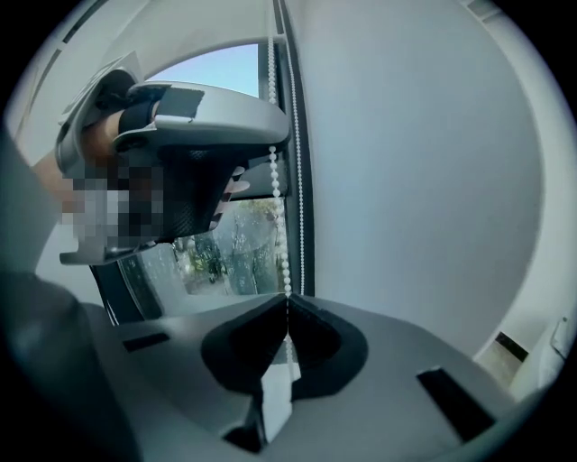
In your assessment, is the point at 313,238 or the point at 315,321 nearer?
the point at 315,321

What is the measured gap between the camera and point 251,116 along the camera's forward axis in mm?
75

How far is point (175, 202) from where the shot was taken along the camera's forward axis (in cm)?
9.9

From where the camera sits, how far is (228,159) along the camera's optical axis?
95mm

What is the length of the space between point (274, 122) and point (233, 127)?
0.102ft

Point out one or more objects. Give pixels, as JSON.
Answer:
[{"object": "beads", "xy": [277, 191]}]

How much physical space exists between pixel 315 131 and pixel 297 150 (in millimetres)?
41

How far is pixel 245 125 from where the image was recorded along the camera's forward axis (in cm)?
7.4

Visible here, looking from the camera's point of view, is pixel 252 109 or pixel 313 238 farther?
pixel 313 238

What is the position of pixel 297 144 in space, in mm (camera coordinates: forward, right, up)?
(198, 14, 135)

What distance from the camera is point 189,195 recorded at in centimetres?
9.9

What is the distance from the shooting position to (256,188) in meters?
0.258

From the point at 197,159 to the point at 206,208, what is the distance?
0.138 ft

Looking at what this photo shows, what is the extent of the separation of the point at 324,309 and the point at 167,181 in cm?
14.6

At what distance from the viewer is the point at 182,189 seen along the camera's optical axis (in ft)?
0.313

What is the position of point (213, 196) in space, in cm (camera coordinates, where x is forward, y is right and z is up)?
(10.6, -6.5, 2.8)

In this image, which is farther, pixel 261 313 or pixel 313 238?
pixel 313 238

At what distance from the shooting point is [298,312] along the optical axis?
69mm
